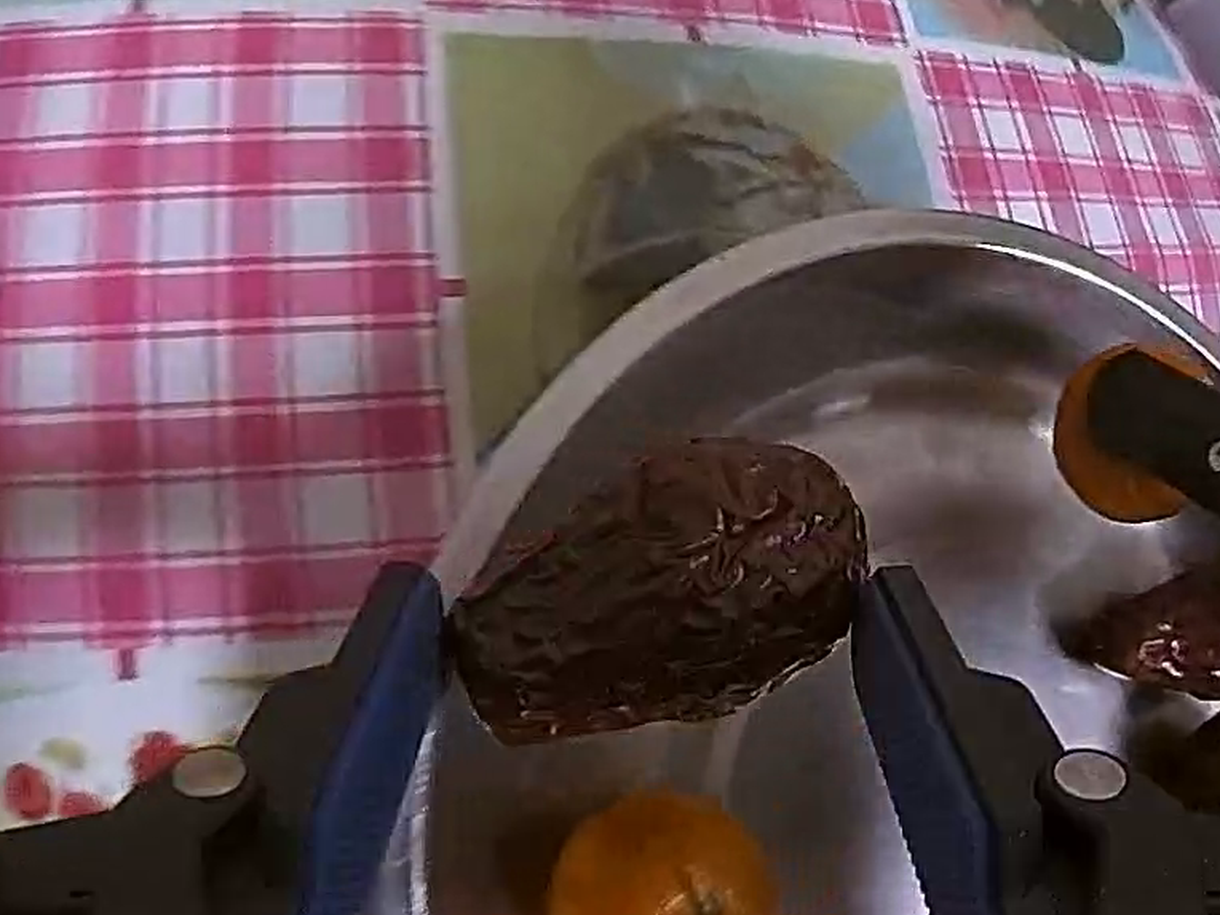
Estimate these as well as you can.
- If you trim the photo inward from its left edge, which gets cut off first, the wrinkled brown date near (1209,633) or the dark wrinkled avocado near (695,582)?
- The dark wrinkled avocado
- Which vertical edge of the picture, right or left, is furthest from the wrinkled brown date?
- Left
